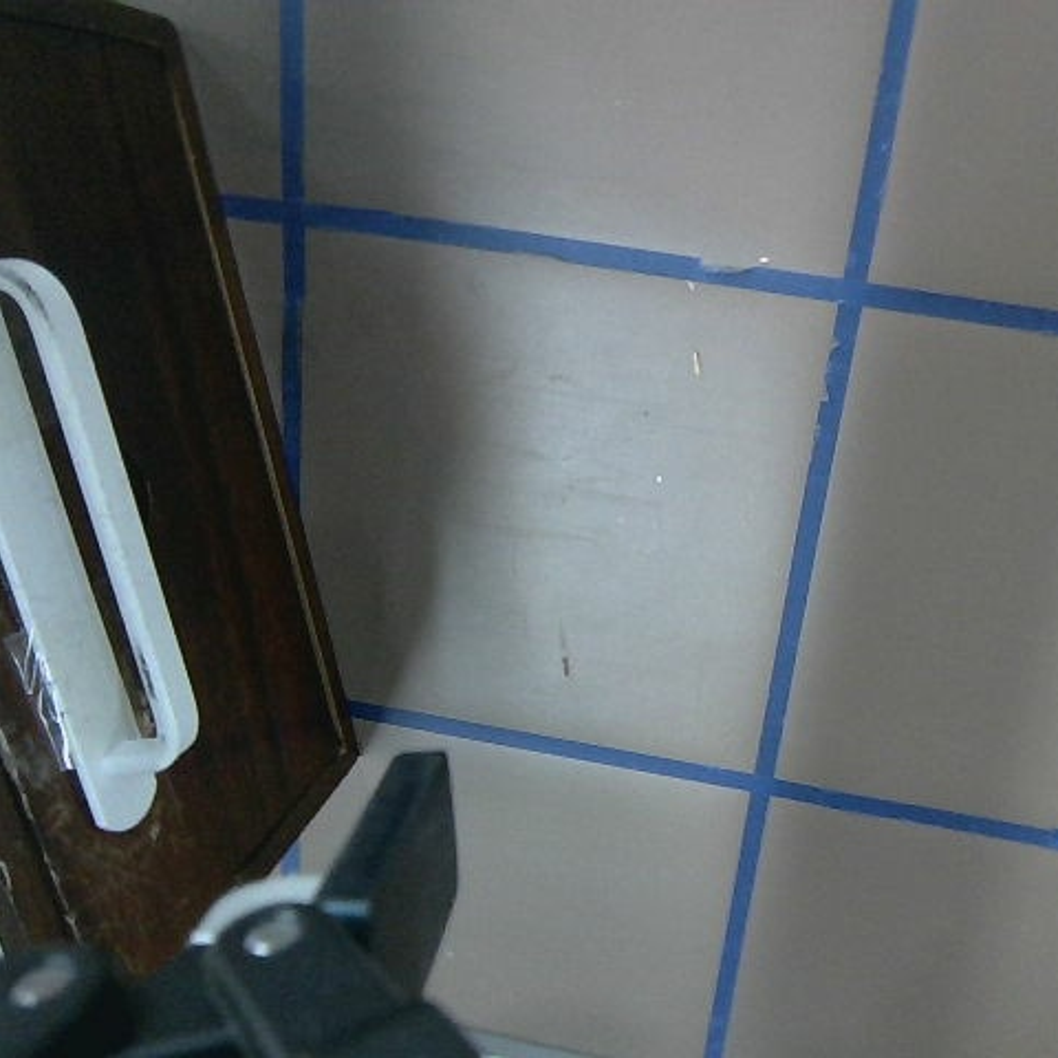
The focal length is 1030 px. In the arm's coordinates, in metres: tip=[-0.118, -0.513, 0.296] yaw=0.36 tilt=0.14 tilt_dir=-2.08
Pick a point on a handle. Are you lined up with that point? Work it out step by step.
Handle: pixel (73, 660)
Going straight down, the gripper lands at: (799, 416)
Gap right in the picture ≈ -0.223 m
Gap up in the picture ≈ -0.047 m
Picture right, in the arm's axes = (cos(yaw), sin(yaw)) = (cos(0.36), sin(0.36)) = (0.936, 0.352)
Picture up, in the arm's axes = (-sin(yaw), cos(yaw)) = (-0.352, 0.936)
Move = gap right · picture right + gap up · picture up = -0.223 · (0.936, 0.352) + (-0.047) · (-0.352, 0.936) = (-0.192, -0.122) m
New position = tip + move = (-0.118, -0.513) + (-0.192, -0.122) = (-0.310, -0.635) m
Length of the move = √((-0.192)² + (-0.122)²) = 0.227 m
Lined up (within 0.02 m)? 0.227 ≥ 0.02, so no
